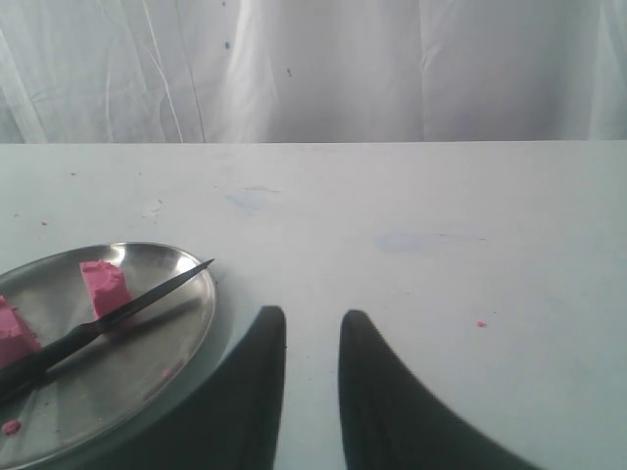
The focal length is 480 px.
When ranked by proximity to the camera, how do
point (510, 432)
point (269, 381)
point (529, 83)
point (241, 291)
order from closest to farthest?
point (269, 381) → point (510, 432) → point (241, 291) → point (529, 83)

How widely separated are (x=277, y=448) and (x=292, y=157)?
46.4 centimetres

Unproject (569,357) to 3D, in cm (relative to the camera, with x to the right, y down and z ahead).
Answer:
(17.3, 9.7, 32.7)

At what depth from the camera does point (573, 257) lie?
421 mm

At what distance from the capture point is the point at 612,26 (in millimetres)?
592

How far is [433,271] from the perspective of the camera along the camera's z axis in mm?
427

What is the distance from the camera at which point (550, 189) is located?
528 mm

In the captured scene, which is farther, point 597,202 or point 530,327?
point 597,202

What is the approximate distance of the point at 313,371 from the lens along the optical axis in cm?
34.5

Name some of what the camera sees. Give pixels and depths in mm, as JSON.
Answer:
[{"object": "plate", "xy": [191, 313], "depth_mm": 415}, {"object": "table", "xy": [480, 324], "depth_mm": 364}]

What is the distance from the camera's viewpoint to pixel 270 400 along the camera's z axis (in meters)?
0.081

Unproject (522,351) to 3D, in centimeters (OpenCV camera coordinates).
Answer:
(14.6, 9.5, 33.7)

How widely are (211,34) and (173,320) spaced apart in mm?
496

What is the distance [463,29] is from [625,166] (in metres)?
0.261

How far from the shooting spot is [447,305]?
0.386 meters

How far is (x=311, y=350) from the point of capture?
0.364 m

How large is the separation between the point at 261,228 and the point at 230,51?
0.349m

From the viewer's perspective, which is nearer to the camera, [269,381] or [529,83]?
[269,381]
